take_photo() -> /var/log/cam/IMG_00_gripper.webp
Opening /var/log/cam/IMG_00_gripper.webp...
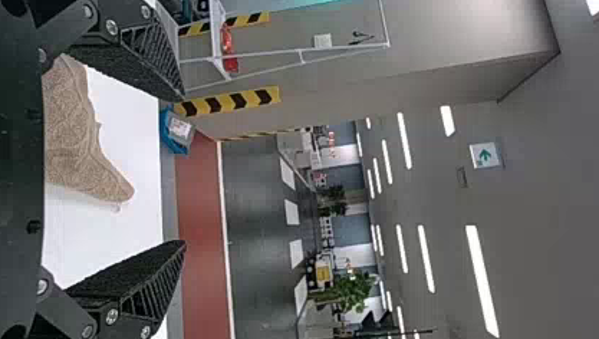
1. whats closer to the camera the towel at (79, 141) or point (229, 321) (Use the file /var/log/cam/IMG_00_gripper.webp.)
Of the towel at (79, 141) and point (229, 321), the shallower in depth is the towel at (79, 141).
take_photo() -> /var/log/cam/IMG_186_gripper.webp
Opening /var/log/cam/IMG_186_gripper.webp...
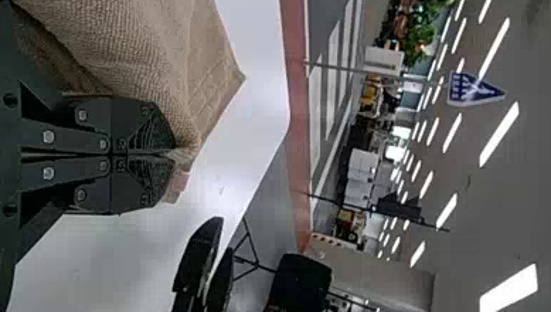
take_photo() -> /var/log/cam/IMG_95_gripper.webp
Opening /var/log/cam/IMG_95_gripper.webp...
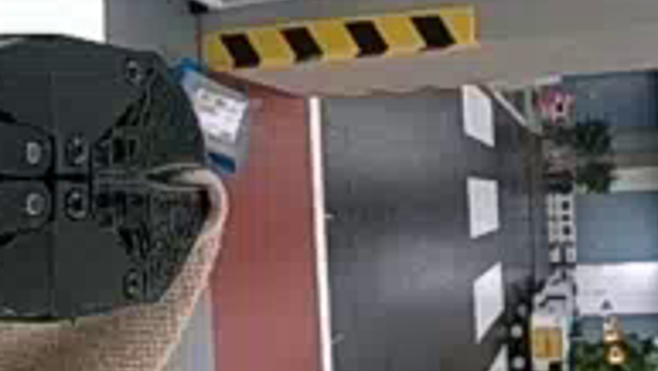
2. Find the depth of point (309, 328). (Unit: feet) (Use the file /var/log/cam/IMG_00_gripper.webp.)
Looking through the camera, point (309, 328) is about 21.4 ft away.
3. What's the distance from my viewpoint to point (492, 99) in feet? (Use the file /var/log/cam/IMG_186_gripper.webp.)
Seen from the camera, point (492, 99) lies at a depth of 9.2 ft.
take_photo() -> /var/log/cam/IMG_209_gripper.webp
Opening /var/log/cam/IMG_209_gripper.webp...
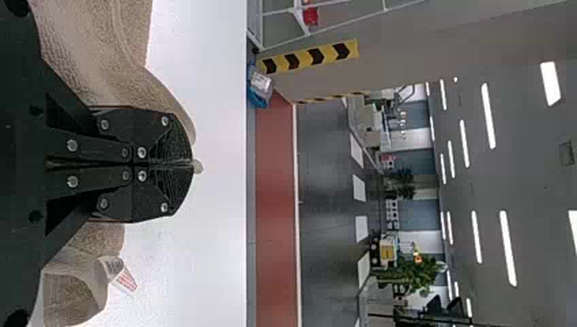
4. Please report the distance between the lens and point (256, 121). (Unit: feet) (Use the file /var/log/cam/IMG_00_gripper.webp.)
Point (256, 121) has a depth from the camera of 8.7 ft.
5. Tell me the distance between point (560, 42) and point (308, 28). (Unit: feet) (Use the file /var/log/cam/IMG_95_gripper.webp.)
The estimated distance from point (308, 28) to point (560, 42) is 2.3 ft.
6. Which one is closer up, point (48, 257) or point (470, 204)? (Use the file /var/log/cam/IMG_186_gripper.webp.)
Comparing point (48, 257) with point (470, 204), the nearer to the camera is point (48, 257).
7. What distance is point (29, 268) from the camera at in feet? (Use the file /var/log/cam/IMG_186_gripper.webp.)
From where the picture was taken, point (29, 268) is about 0.9 ft away.
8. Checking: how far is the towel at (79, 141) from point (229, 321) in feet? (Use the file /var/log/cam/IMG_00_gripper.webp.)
In the real scene, the towel at (79, 141) and point (229, 321) are separated by 9.5 ft, point to point.
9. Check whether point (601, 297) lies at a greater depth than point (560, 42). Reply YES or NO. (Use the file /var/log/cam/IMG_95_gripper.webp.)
YES
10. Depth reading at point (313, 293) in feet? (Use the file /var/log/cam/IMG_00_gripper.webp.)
Relative to the camera, point (313, 293) sits at a depth of 27.1 ft.
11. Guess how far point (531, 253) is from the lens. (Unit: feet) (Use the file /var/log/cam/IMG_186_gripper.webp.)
Relative to the camera, point (531, 253) sits at a depth of 10.3 ft.
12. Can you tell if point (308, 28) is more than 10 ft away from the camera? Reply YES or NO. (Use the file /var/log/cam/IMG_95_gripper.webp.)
NO
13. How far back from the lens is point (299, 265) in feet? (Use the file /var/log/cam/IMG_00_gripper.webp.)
The picture puts point (299, 265) at a depth of 24.6 ft.
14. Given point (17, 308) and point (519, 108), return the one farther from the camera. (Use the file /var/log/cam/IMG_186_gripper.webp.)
Of point (17, 308) and point (519, 108), the more remote from the camera is point (519, 108).
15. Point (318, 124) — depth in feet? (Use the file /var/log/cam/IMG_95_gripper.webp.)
The range from the camera to point (318, 124) is 10.3 ft.
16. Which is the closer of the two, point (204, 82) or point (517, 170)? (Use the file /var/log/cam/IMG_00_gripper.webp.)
Looking at point (204, 82) and point (517, 170), the camera sits closer to point (204, 82).
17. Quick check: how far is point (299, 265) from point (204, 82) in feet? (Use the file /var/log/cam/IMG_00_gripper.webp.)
The actual distance between point (299, 265) and point (204, 82) is close to 19.8 ft.
